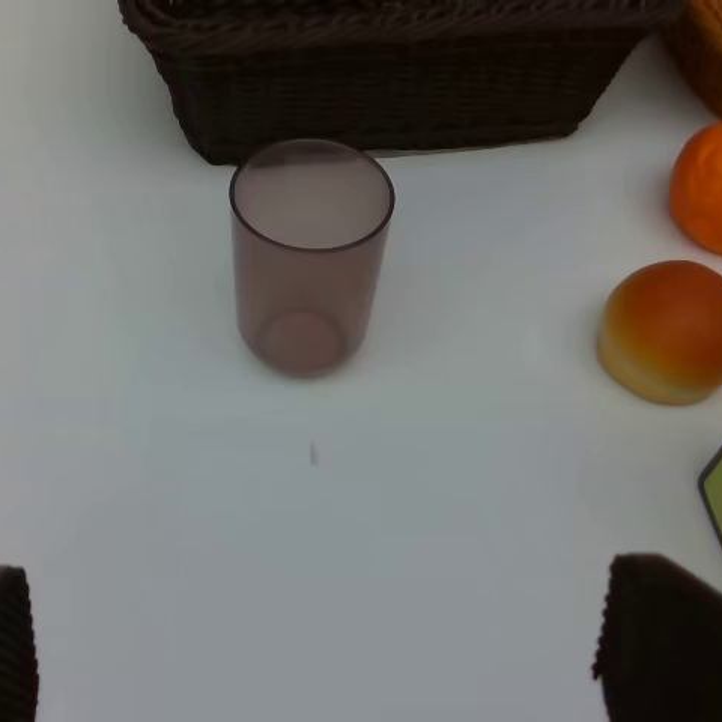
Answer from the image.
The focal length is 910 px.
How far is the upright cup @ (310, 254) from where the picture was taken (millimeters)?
352 mm
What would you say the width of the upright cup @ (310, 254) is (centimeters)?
6.2 cm
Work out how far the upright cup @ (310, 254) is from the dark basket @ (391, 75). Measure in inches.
6.8 in
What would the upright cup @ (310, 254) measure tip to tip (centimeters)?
10.9 cm
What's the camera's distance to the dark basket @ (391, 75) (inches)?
18.8 in
